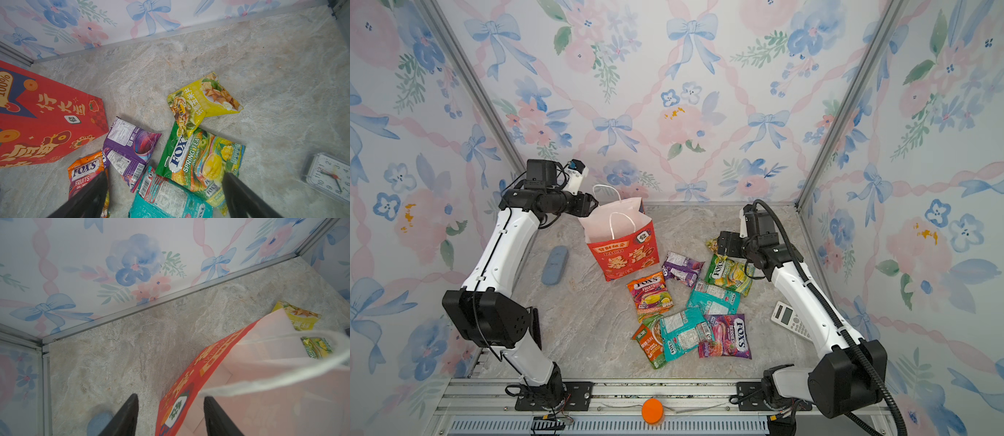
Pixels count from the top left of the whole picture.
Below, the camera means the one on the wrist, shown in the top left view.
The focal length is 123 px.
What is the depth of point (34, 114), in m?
0.210
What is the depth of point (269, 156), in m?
0.254
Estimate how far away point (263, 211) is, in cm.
6.3
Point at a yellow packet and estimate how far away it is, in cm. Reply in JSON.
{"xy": [202, 102], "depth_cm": 27.6}
